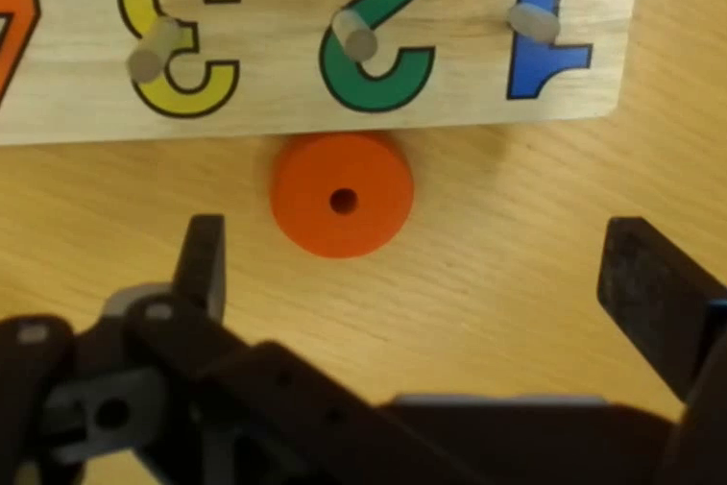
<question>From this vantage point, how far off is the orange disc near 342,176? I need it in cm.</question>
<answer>18 cm</answer>
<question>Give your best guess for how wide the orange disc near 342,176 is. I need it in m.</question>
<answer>0.04 m</answer>
